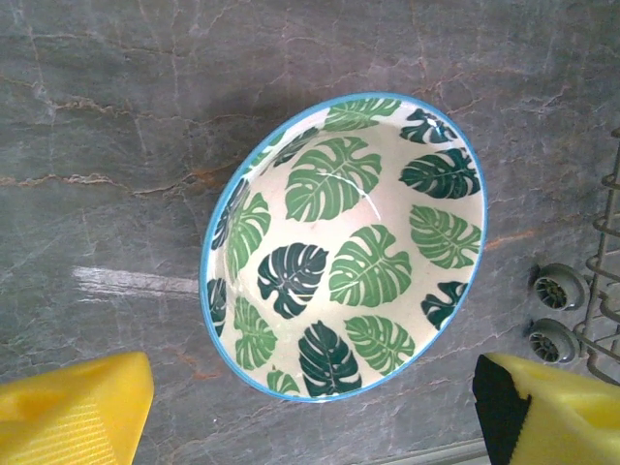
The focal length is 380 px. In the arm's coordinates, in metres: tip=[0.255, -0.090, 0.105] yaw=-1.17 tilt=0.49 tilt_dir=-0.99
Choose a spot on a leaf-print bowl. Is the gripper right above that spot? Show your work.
Leaf-print bowl: pixel (345, 239)
Going straight down, the gripper lands at: (234, 273)
Gap right in the image ≈ 0.063 m
Gap up in the image ≈ -0.006 m (measured parallel to the ground, though from here the point appears above the landing spot)
Image right, in the arm's axes = (cos(yaw), sin(yaw)) = (cos(-1.17), sin(-1.17)) = (0.390, -0.921)
Image up, in the arm's axes = (-sin(yaw), cos(yaw)) = (0.921, 0.390)
Move = gap right × image right + gap up × image up = 0.063 × (0.390, -0.921) + (-0.006) × (0.921, 0.390) = (0.019, -0.060) m
Goal = tip + move = (0.255, -0.090) + (0.019, -0.060) = (0.274, -0.150) m
Distance to move = √(0.019² + (-0.060)²) = 0.063 m
Lined up (within 0.02 m)? 0.063 ≥ 0.02, so no
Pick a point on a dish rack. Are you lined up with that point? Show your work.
Dish rack: pixel (560, 288)
Going straight down, the gripper lands at: (234, 273)
Gap right in the image ≈ 0.233 m
Gap up in the image ≈ -0.072 m
Image right, in the arm's axes = (cos(yaw), sin(yaw)) = (cos(-1.17), sin(-1.17)) = (0.390, -0.921)
Image up, in the arm's axes = (-sin(yaw), cos(yaw)) = (0.921, 0.390)
Move = gap right × image right + gap up × image up = 0.233 × (0.390, -0.921) + (-0.072) × (0.921, 0.390) = (0.025, -0.243) m
Goal = tip + move = (0.255, -0.090) + (0.025, -0.243) = (0.280, -0.333) m
Distance to move = √(0.025² + (-0.243)²) = 0.244 m
Lined up (within 0.02 m)? 0.244 ≥ 0.02, so no
